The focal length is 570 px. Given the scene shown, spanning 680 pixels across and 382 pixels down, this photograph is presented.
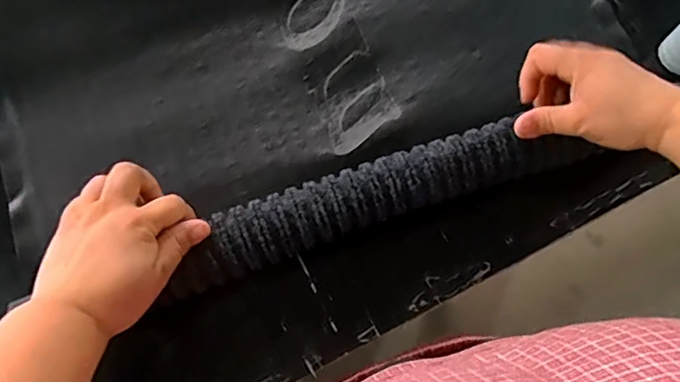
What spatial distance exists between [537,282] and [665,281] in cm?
27.7

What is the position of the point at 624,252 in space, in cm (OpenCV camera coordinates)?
(64.8, 14.1, 130.0)

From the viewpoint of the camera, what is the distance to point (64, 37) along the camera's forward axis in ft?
1.77

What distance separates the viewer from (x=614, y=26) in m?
0.56

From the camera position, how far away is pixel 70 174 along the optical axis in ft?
1.67

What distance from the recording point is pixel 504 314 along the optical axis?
1.46m

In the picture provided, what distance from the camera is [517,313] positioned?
144.6 centimetres

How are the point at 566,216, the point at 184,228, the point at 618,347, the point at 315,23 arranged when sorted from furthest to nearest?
1. the point at 315,23
2. the point at 566,216
3. the point at 184,228
4. the point at 618,347

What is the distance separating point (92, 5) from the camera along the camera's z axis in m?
0.54

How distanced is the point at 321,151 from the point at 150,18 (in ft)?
0.70

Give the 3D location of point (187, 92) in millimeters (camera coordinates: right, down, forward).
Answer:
(-144, -93, 534)

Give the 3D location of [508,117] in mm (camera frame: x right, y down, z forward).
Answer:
(146, -64, 491)

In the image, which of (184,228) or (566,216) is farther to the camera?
(566,216)

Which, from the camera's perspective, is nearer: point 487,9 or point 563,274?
point 487,9

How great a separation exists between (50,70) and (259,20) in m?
0.20

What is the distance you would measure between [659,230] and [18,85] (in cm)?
122.5

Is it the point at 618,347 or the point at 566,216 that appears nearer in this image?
the point at 618,347

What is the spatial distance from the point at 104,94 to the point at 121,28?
67 millimetres

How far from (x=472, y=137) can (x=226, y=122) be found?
0.727 feet

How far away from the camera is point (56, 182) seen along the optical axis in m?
0.51

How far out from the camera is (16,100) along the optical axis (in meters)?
0.52

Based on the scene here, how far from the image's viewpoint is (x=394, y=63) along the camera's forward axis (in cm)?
54.7

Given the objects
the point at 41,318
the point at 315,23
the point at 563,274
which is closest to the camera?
the point at 41,318
